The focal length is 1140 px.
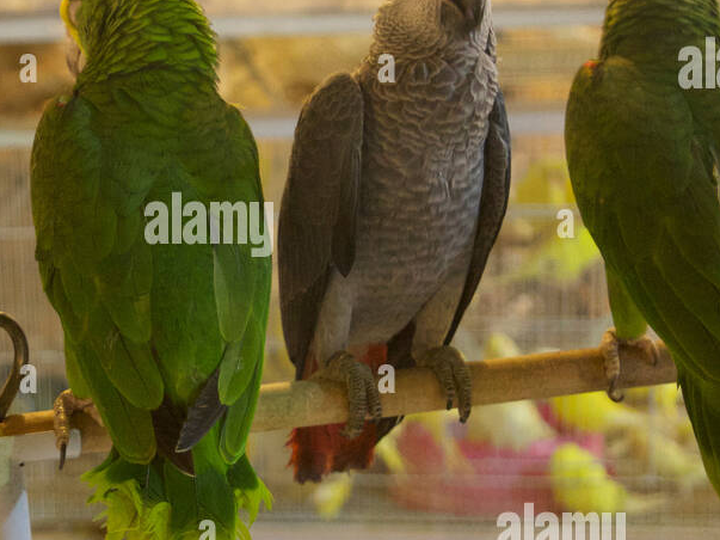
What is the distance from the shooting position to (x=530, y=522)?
1.73m

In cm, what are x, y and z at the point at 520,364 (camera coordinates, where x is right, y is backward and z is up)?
(13, -94, -8)

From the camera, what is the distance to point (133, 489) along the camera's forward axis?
73 centimetres

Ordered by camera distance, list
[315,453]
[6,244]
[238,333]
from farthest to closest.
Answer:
[6,244] > [315,453] > [238,333]

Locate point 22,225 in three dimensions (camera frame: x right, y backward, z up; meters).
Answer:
(-0.51, -1.70, 0.07)

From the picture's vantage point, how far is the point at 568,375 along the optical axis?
946mm

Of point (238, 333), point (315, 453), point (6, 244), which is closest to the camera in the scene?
point (238, 333)

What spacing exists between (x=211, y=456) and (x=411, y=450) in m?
1.08

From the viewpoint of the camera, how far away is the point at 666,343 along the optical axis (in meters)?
0.80

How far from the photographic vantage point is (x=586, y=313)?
191 cm

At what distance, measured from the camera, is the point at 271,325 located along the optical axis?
6.07ft

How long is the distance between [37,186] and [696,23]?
0.47m

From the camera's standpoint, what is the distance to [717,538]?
1740 millimetres

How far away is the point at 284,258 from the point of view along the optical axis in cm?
89

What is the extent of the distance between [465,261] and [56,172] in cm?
37

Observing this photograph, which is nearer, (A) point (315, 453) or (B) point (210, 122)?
(B) point (210, 122)

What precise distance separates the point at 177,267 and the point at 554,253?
1.22 meters

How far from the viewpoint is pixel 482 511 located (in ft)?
5.83

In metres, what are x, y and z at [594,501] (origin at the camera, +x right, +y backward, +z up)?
(0.34, -1.73, -0.34)

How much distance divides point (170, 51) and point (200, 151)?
0.22 ft

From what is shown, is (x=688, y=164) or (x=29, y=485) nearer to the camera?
(x=688, y=164)

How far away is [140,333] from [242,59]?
4.35 ft

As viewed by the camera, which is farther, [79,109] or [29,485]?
[29,485]
